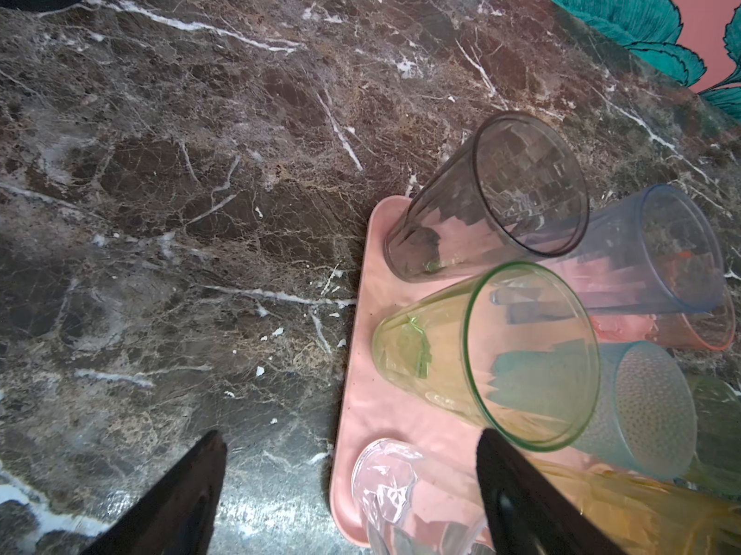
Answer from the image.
Measured left/right from the fingertips, the tray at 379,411 sits 2.9 centimetres to the right.
Measured along the approach axis, the fingertips are short of the tray by 12.2 centimetres.
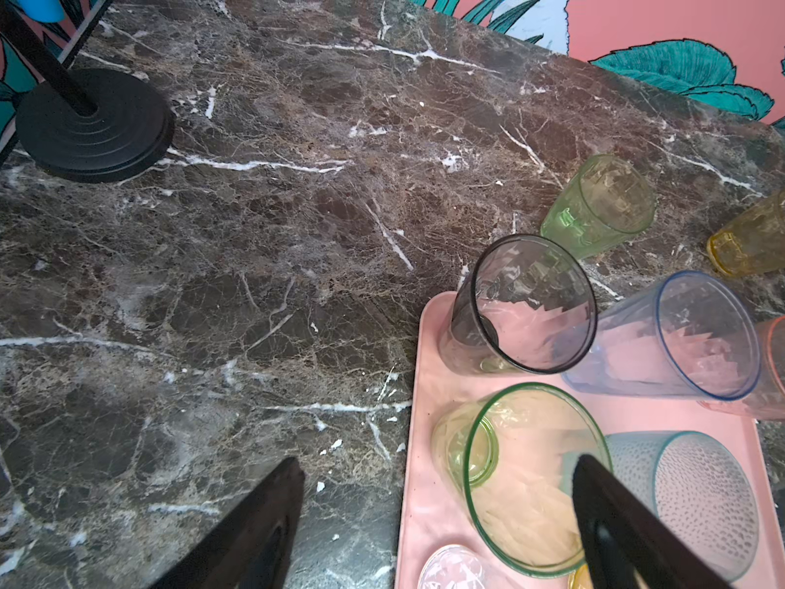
Measured left/right from the fingertips, the black stand at 92,121 sits 30.4 centimetres to the left.
Measured along the approach axis, the fingertips are short of the black stand at 92,121 by 27.0 centimetres.
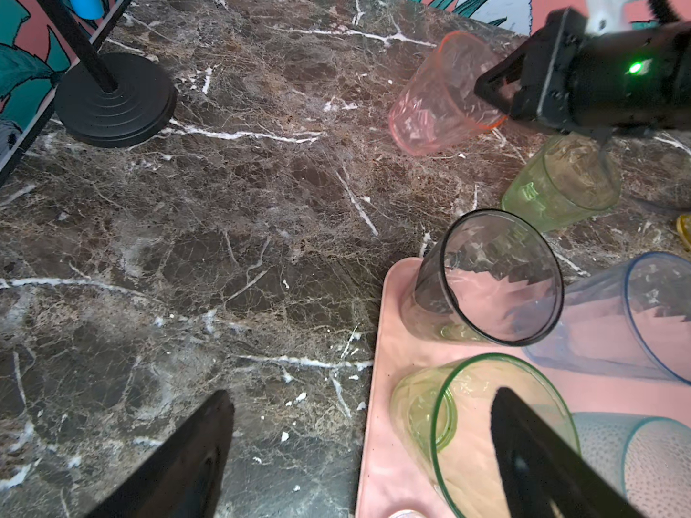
Measured left/right from the fingertips, the black stand at 115,101 sits 25.2 centimetres to the left.
Measured along the approach axis, the fingertips are short of the black stand at 115,101 by 29.9 centimetres.
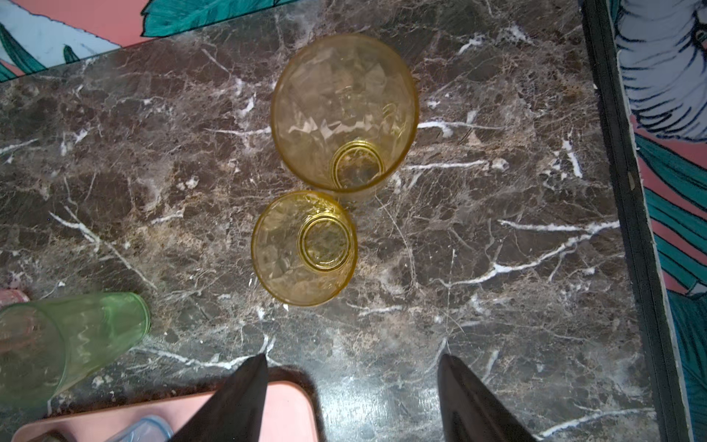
Measured left/right from the fingertips, the tall green faceted tumbler sits 24.0 centimetres to the left.
Measured along the approach axis, the fingertips are short of the tall green faceted tumbler by 8.9 centimetres.
